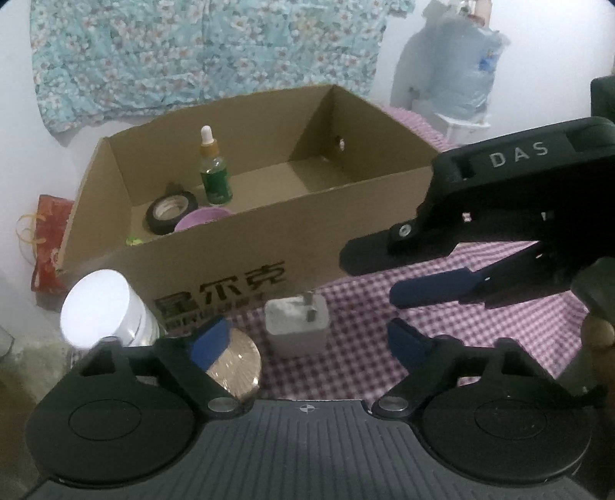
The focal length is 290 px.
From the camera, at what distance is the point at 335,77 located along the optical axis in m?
0.87

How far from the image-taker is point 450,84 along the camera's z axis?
805mm

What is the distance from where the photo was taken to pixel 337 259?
0.23 meters

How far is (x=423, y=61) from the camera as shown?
86.3 centimetres

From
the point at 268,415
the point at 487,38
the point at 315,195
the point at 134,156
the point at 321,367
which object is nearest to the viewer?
the point at 268,415

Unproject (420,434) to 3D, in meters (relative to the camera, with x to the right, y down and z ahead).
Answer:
(0.024, 0.040, 0.048)

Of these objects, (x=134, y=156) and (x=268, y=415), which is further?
(x=134, y=156)

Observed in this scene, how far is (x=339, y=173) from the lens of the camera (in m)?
0.37

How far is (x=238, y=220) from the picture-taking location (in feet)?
0.51

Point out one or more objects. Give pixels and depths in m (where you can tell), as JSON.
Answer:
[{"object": "white charger", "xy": [298, 327], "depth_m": 0.173}, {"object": "black tape roll", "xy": [171, 212], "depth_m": 0.298}, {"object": "checked cloth", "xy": [384, 308]}, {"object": "purple lid", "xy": [202, 219]}, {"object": "white-capped jar", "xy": [100, 308], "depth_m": 0.114}, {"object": "dropper bottle", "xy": [215, 173], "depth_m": 0.283}]

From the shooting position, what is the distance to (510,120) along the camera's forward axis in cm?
112.8

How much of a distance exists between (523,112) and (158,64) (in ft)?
5.69

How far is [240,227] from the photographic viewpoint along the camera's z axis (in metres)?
0.16

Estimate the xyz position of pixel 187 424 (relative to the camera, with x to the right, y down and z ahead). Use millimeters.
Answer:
(-26, 38, 50)

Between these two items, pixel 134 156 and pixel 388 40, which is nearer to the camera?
pixel 134 156

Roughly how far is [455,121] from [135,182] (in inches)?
39.95

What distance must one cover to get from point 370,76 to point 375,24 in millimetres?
211

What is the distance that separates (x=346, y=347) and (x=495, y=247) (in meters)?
0.21
